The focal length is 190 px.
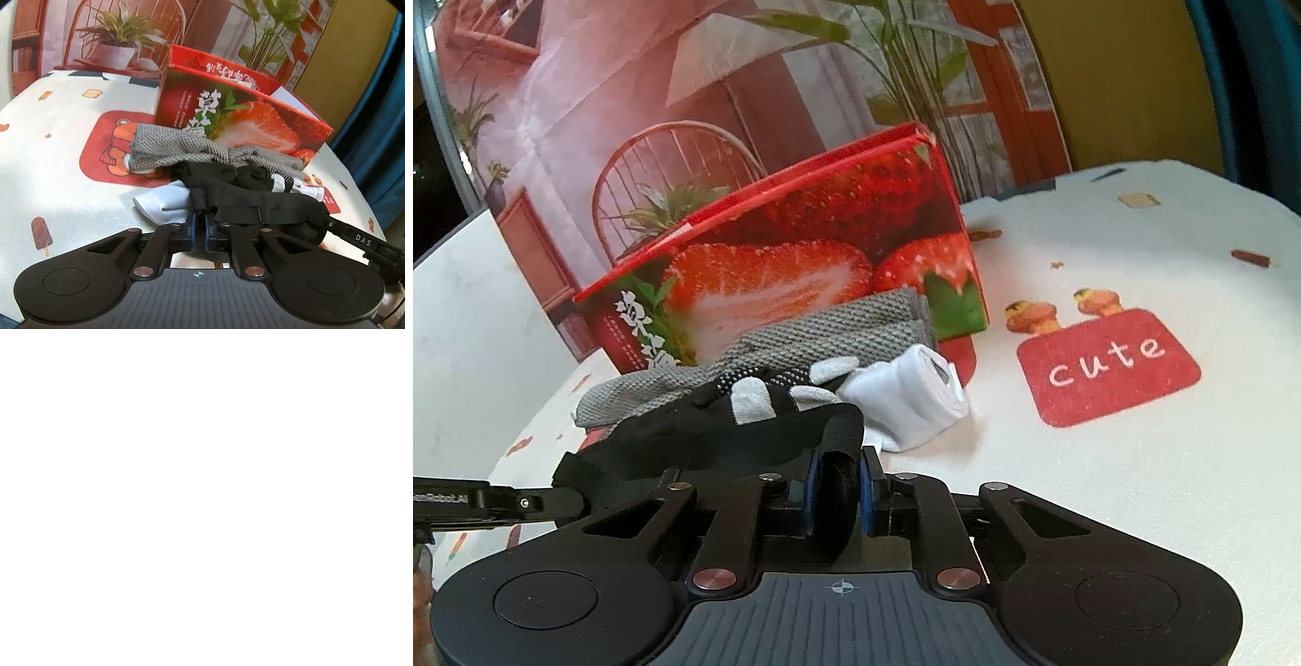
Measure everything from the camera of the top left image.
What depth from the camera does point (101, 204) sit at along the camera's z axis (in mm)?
177

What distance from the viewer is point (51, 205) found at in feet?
0.499

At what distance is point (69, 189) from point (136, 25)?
21.51 inches

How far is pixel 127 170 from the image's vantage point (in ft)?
0.729

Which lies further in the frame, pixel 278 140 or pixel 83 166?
pixel 278 140

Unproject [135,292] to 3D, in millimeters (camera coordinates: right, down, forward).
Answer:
(-20, 38, 49)

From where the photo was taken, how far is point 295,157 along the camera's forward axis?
295 millimetres

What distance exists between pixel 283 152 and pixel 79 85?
1.494ft

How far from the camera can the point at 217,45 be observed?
520 mm

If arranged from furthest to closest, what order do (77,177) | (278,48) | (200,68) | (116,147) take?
(278,48) > (200,68) > (116,147) > (77,177)

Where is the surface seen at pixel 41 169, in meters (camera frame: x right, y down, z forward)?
(-0.194, -0.004, 0.174)

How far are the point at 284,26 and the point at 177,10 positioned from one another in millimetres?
363

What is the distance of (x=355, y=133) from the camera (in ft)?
1.850

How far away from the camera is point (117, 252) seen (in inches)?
2.70

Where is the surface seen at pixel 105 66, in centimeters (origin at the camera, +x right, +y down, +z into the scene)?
(-31.7, -36.2, 51.7)

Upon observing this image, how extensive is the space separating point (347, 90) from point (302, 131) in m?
0.629

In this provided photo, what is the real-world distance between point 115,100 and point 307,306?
40.0cm

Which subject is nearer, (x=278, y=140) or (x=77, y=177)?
(x=77, y=177)

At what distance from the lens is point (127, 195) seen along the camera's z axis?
196mm

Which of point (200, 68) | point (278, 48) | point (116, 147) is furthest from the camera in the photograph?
point (278, 48)

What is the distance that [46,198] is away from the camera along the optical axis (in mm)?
154

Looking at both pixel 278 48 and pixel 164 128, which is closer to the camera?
pixel 164 128

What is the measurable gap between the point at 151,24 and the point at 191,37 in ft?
0.444
